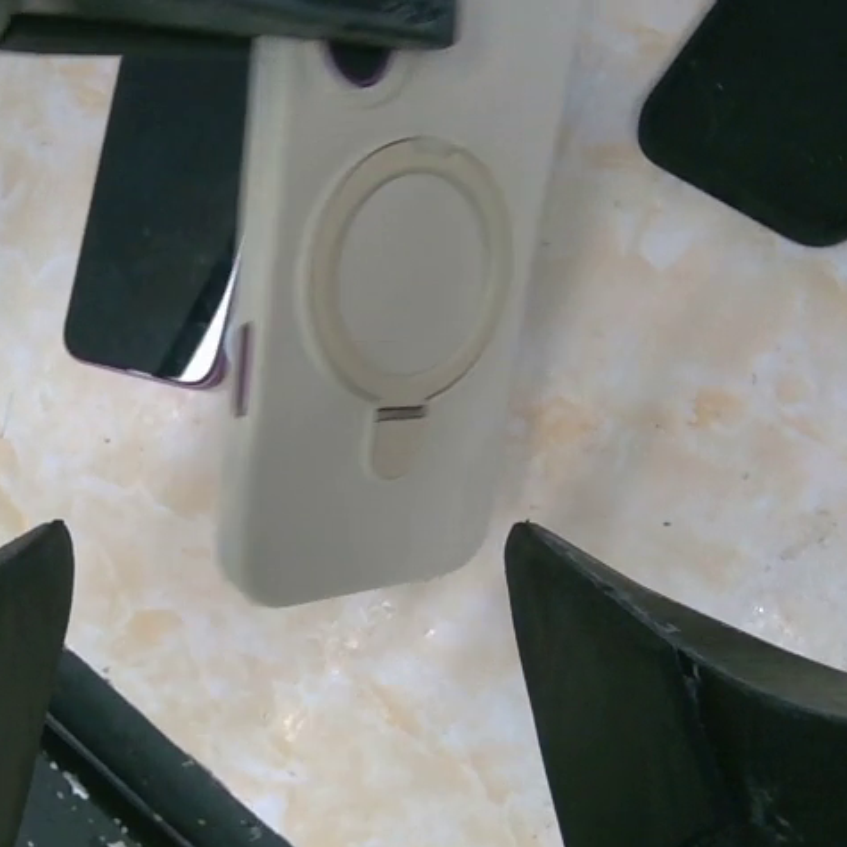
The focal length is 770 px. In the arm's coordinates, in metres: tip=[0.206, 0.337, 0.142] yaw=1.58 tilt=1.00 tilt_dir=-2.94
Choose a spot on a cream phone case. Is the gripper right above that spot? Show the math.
Cream phone case: at (396, 170)
Spot straight below the gripper: (324, 535)
Gap right in the picture ≈ 0.021 m
Gap up in the picture ≈ 0.074 m
Picture right, in the arm's axes = (cos(yaw), sin(yaw)) = (cos(1.58), sin(1.58)) = (-0.009, 1.000)
Picture up, in the arm's axes = (-sin(yaw), cos(yaw)) = (-1.000, -0.009)
Move = gap right × picture right + gap up × picture up = 0.021 × (-0.009, 1.000) + 0.074 × (-1.000, -0.009) = (-0.074, 0.020) m
New position = tip + move = (0.206, 0.337) + (-0.074, 0.020) = (0.132, 0.357) m
Length of the move = √((-0.074)² + 0.020²) = 0.077 m
Lined up (within 0.02 m)? 0.077 ≥ 0.02, so no
